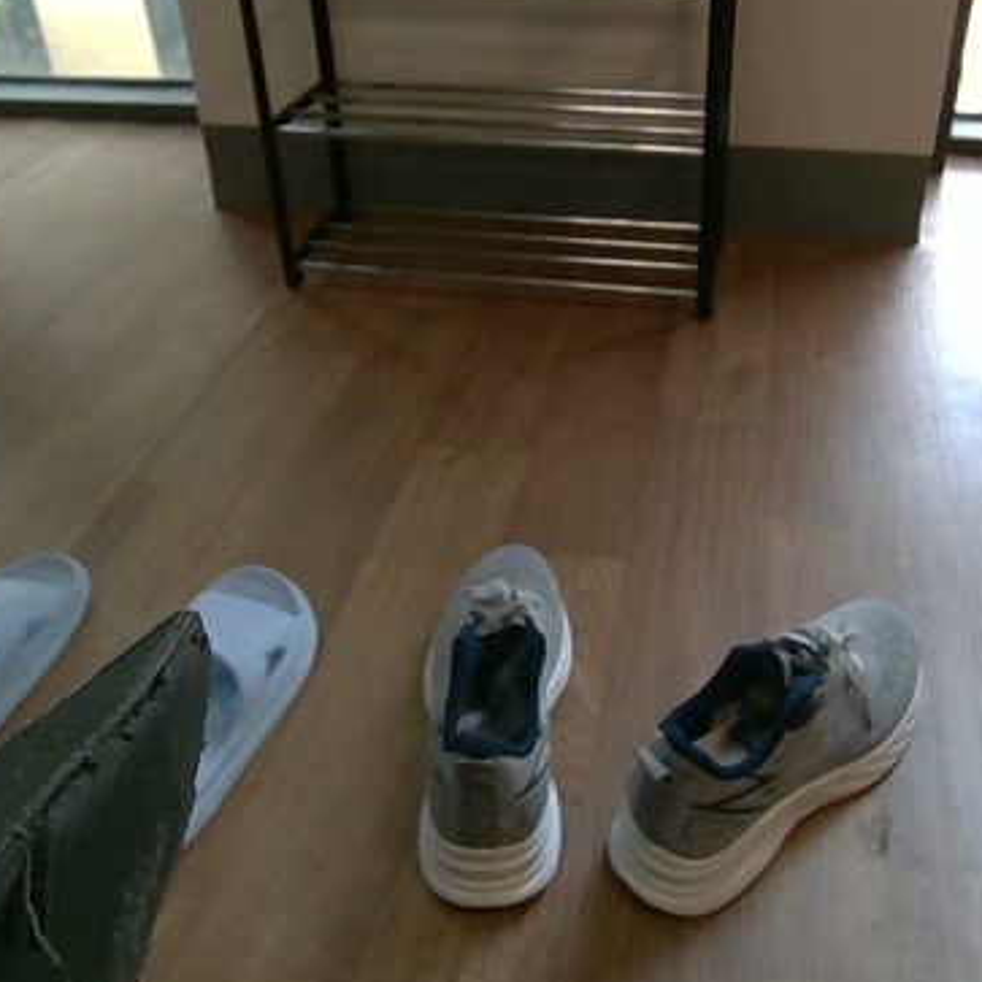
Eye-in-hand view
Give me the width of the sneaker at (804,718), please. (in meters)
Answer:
About 0.097 m, judging by the image.
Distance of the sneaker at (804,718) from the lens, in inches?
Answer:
Roughly 24.1 in.
